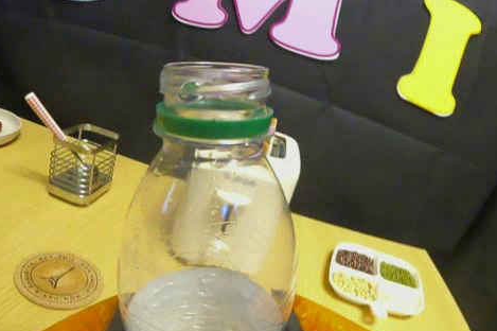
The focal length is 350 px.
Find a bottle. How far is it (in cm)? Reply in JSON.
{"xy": [210, 242], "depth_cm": 9.3}
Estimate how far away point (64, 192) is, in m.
0.469
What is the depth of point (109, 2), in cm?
68.2
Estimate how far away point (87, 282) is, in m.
0.305
